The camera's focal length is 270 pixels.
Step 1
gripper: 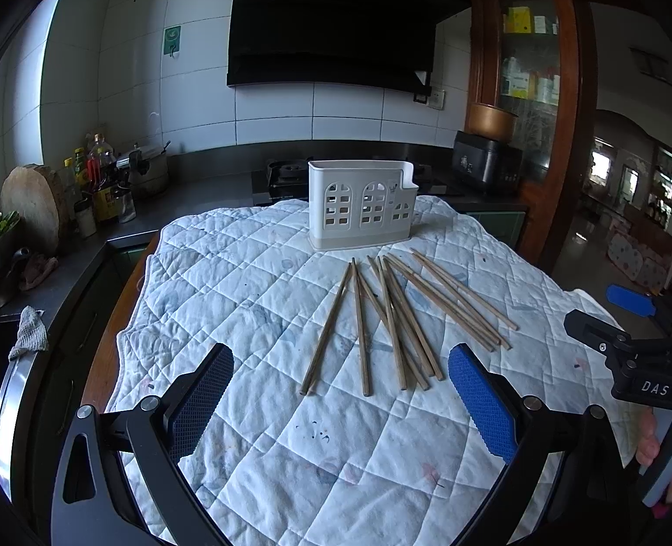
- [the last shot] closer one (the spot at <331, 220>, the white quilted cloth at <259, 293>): white quilted cloth at <259, 293>
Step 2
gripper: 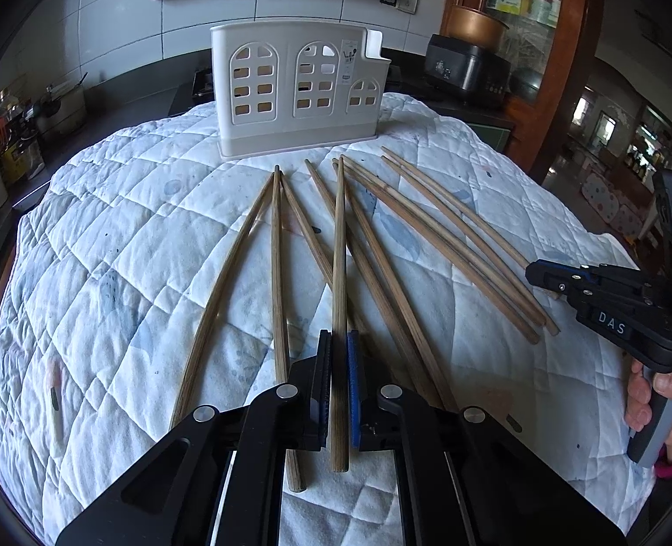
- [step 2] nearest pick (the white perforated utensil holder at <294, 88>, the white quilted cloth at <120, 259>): white quilted cloth
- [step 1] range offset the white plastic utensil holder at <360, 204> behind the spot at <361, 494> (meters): 0.273
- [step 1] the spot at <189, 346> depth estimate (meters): 0.272
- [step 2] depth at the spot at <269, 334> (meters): 0.134
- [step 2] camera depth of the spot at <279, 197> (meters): 0.199
